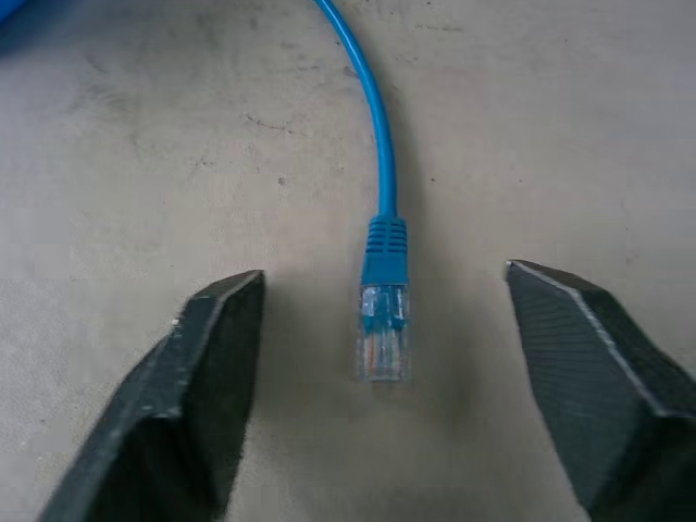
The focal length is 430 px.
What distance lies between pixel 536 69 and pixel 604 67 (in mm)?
27

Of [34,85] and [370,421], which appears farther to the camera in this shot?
[34,85]

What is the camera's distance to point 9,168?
12.0cm

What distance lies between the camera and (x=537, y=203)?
0.122 metres

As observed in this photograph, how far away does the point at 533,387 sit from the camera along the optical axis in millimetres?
91

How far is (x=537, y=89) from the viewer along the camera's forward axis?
0.148m

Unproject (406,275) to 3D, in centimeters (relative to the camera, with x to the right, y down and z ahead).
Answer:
(1.3, 0.3, 9.8)

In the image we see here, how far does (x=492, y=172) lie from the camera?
12.7cm

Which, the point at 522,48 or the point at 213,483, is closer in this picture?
the point at 213,483

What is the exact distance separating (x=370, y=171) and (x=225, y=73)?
2.48 inches

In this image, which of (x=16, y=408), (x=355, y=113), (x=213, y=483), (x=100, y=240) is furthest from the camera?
(x=355, y=113)

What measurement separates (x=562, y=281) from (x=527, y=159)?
0.063 metres

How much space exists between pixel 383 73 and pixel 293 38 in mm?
36

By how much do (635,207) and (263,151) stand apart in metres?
0.110

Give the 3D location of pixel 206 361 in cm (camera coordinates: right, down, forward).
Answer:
(-2.2, 1.5, 6.7)

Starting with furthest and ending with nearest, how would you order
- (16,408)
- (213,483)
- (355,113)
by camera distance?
1. (355,113)
2. (16,408)
3. (213,483)

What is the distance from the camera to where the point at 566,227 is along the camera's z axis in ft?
0.389

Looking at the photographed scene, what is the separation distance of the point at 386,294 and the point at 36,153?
0.110m

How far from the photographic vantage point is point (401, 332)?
0.093m

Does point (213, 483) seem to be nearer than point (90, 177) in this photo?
Yes

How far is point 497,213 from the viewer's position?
119 mm

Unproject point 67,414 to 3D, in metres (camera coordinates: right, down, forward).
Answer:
(-0.059, 0.032, 0.089)

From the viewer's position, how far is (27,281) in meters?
0.103
